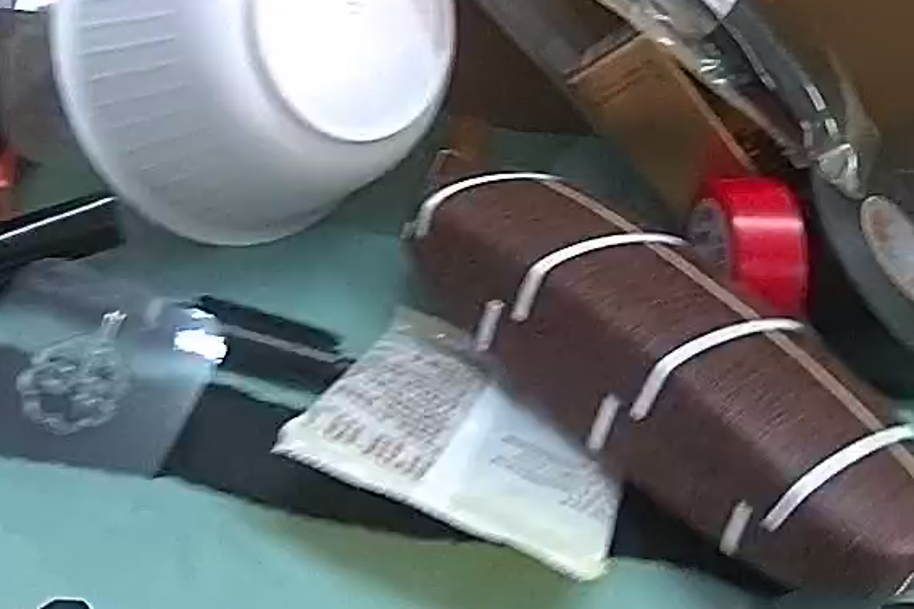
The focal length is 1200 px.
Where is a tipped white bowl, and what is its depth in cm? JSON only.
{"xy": [258, 36], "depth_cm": 26.1}
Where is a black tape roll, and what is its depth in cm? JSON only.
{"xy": [901, 260], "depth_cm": 32.3}
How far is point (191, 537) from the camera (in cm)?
23.9
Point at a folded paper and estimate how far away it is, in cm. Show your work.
Location: (471, 455)
Endpoints: (337, 380), (619, 500)
Apparent span = √((619 - 337)² + (500 - 380)²) = 306 px
True span ≈ 6.8 cm
Depth = focal length · true span / apparent span = 1200 · 6.8 / 306 = 26.7 cm
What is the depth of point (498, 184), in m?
0.294
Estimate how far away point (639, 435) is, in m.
0.251
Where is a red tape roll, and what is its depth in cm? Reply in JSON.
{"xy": [748, 231], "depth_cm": 30.3}
